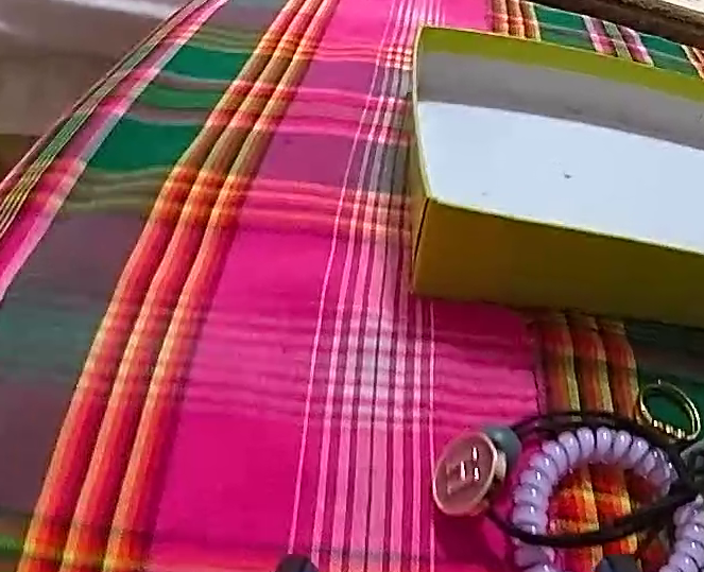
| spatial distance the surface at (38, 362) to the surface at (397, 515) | 11 centimeters |
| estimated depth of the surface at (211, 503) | 14 centimeters |
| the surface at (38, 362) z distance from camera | 17 centimeters |
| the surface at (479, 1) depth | 41 centimeters |
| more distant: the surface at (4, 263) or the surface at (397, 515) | the surface at (4, 263) |
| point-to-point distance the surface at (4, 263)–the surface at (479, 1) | 34 centimeters |
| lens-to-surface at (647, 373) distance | 18 centimeters |
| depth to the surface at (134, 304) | 19 centimeters |
